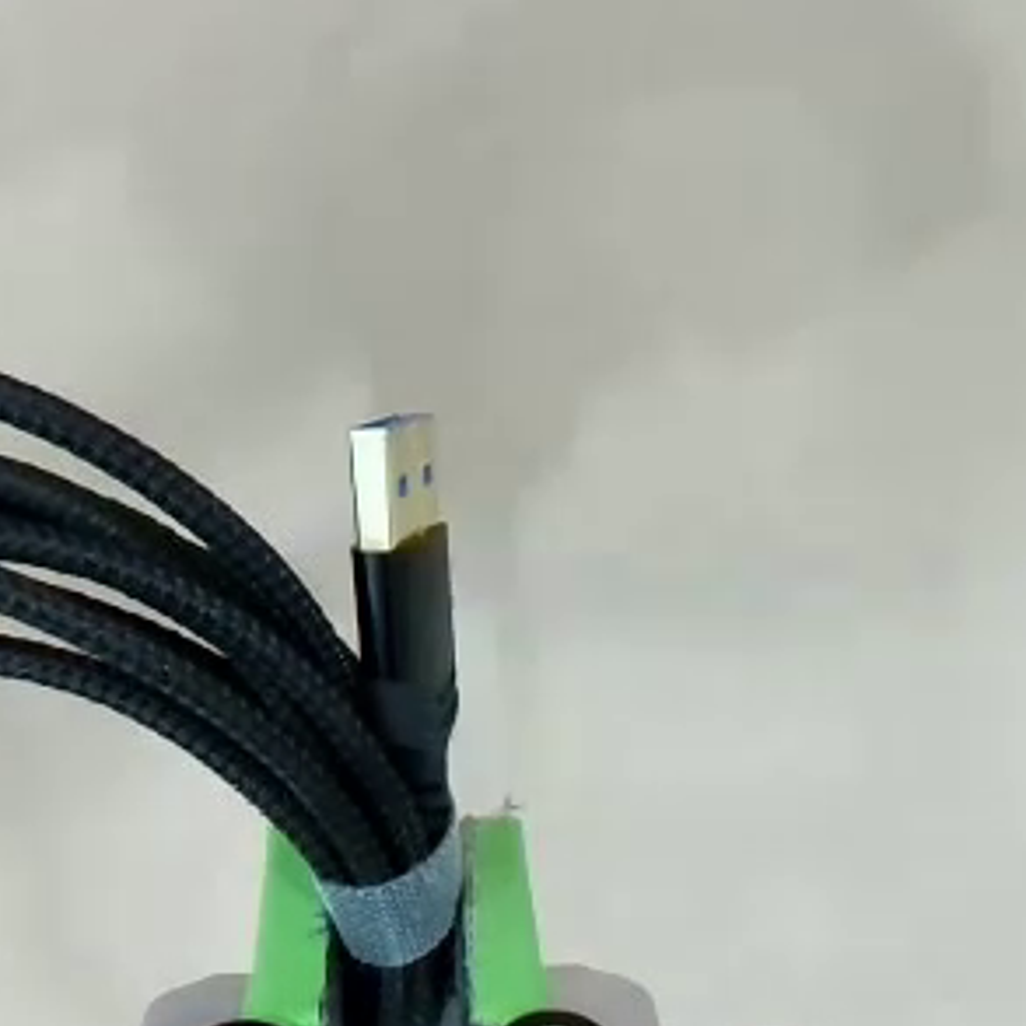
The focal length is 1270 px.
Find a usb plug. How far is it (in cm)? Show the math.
Pixel: (390, 495)
Edges: (386, 418), (400, 543)
Apparent size = sqrt((400 - 386)**2 + (543 - 418)**2) = 126 px
Actual size ~ 1.2 cm
Distance = focal length * actual size / apparent size = 1270 * 1.2 / 126 = 12.1 cm
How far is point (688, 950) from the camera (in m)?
0.26
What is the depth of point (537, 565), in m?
0.22
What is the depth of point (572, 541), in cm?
21.8
